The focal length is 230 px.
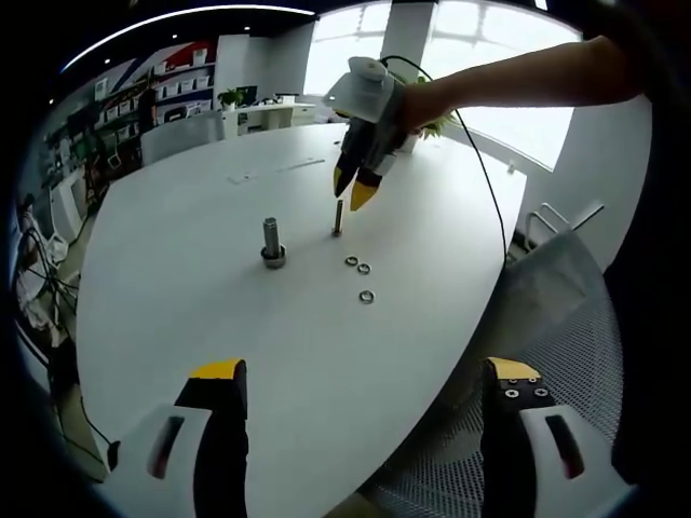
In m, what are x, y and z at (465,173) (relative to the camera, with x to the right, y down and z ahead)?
(0.459, -0.390, 0.844)

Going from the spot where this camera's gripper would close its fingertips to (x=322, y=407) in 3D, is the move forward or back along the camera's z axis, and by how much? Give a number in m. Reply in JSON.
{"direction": "forward", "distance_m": 0.061}

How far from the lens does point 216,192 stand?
0.43 m

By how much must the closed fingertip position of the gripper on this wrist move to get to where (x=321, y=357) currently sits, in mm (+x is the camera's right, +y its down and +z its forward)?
(-41, 35, 99)

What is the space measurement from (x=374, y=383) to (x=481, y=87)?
35.3 centimetres

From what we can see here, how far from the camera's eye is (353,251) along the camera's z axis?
13.45 inches

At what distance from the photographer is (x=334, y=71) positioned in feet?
9.11

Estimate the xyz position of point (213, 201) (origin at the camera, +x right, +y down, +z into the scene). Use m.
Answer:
(-0.310, -0.135, 0.404)

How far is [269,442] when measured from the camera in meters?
0.14

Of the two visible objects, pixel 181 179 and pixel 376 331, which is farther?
pixel 181 179

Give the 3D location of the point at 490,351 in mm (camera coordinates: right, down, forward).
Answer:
(172, 113, 247)

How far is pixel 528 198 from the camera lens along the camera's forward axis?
1787 mm

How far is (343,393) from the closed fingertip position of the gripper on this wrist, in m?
0.10

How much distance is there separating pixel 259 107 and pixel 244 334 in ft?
11.20

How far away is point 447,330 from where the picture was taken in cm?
25.8

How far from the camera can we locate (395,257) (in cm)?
34.7

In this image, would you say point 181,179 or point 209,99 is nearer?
point 181,179

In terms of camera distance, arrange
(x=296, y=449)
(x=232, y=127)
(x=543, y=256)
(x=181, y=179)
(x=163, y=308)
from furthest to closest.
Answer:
(x=232, y=127) > (x=181, y=179) > (x=543, y=256) > (x=163, y=308) > (x=296, y=449)

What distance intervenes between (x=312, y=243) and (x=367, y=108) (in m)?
0.21

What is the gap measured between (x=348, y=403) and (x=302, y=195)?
1.309ft

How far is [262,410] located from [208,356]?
82 millimetres

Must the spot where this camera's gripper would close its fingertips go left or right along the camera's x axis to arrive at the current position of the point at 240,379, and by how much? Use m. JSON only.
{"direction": "left", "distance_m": 0.057}

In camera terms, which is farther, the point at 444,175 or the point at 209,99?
the point at 209,99

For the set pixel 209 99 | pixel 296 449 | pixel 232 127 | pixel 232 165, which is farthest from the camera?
pixel 209 99

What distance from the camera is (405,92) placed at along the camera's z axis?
0.699 ft

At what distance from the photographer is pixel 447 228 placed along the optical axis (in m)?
0.44

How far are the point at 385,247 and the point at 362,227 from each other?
6.3cm
